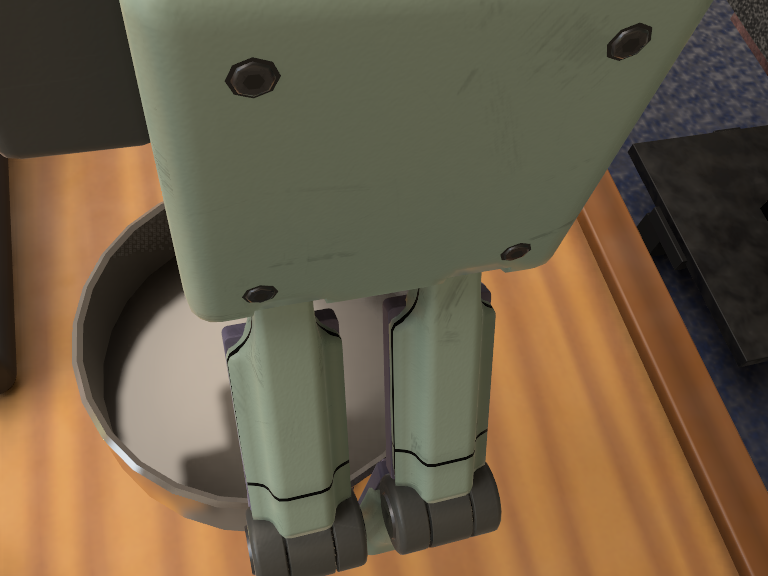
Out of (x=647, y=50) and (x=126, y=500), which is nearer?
(x=647, y=50)

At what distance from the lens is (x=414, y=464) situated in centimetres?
13.1

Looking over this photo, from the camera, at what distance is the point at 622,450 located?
388 mm

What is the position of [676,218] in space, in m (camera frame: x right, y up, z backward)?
(0.504, 0.120, -1.266)

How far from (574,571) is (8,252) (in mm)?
329

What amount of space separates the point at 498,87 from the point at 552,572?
332mm

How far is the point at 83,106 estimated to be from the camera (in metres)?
0.09

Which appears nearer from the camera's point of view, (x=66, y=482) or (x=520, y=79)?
(x=520, y=79)

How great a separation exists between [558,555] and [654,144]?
3.735 ft

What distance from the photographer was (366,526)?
0.17 metres

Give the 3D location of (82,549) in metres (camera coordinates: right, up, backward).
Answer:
(-0.136, -0.118, -0.332)

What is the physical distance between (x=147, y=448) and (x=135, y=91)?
130 millimetres

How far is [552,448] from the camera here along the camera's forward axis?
383mm

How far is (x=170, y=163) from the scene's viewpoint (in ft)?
0.22

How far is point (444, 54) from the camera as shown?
0.06 metres

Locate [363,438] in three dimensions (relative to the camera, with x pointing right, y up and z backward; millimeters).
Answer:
(-6, -42, -206)

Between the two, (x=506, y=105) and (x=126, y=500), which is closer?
(x=506, y=105)

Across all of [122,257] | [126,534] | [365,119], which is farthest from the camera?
[126,534]

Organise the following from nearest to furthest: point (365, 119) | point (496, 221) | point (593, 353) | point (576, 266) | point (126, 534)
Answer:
point (365, 119) → point (496, 221) → point (126, 534) → point (593, 353) → point (576, 266)

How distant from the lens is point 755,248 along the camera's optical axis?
125.7 cm

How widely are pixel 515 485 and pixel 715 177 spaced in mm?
1131

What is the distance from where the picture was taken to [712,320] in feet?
4.37

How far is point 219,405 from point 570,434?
0.779 ft
